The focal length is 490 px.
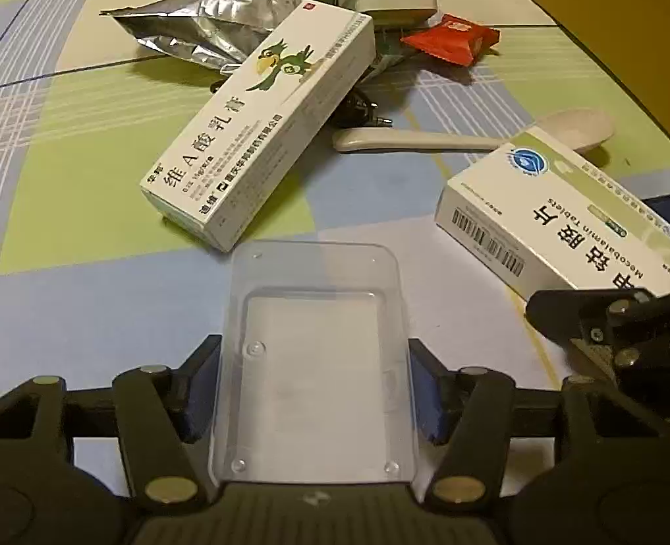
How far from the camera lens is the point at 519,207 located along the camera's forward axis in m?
0.182

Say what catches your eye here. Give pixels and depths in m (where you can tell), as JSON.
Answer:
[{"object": "white spoon", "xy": [446, 141], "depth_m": 0.234}, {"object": "clear plastic box", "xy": [313, 338]}, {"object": "long white ointment box", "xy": [259, 127], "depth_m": 0.185}, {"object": "silver foil bag", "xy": [207, 28], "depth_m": 0.248}, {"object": "red packet", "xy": [450, 37], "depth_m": 0.273}]

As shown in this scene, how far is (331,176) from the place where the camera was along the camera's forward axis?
0.734ft

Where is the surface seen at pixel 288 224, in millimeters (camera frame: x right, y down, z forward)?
(-19, -20, 206)

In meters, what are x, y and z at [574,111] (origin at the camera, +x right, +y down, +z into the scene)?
(0.133, -0.085, 0.238)

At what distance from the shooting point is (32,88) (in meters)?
0.263

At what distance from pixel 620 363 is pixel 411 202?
0.125m

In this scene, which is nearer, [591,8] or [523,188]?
[523,188]

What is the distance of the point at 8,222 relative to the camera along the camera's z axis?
20.0 cm

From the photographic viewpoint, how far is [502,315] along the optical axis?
0.604ft

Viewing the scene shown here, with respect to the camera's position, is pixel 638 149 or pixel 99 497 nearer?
pixel 99 497

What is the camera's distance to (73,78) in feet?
0.882

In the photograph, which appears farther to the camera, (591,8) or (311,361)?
(591,8)

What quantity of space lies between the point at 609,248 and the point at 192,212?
15.9 cm

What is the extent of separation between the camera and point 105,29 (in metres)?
0.305

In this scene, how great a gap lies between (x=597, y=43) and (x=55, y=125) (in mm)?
375

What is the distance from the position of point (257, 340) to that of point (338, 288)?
3.7 cm

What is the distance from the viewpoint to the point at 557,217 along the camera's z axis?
17.9 centimetres
